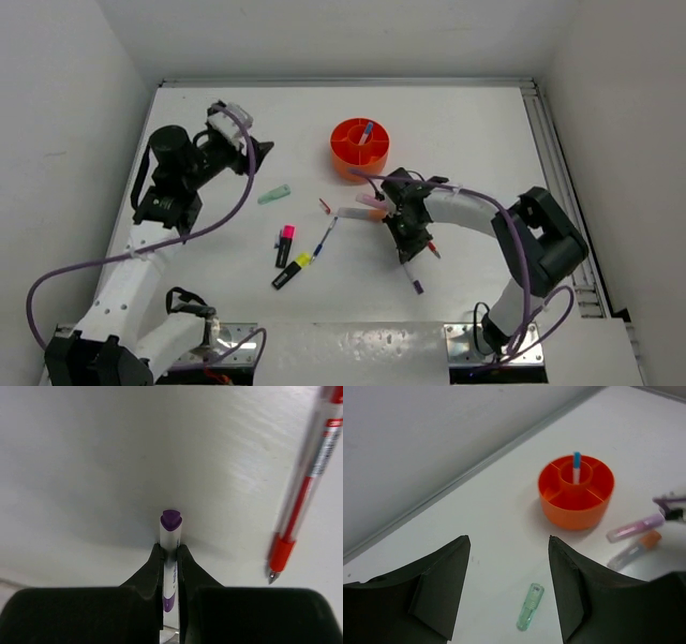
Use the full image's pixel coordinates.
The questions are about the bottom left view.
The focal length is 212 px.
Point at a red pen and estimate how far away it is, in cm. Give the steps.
Position in the image: (305, 488)
Edges: (291, 480), (316, 488)
Size in pixels = √((316 - 291)² + (488 - 480)²) = 26 px
Actual size ≈ 1.3 cm
Distance from the camera = focal length × actual size / size in pixels = 212 × 1.3 / 26 = 10.6 cm
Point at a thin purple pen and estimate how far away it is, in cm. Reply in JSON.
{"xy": [170, 528], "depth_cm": 12.8}
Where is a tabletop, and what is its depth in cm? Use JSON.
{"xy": [81, 451], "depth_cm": 10.6}
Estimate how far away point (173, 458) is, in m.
0.104
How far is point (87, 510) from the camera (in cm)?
13.5
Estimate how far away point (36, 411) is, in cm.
9.4
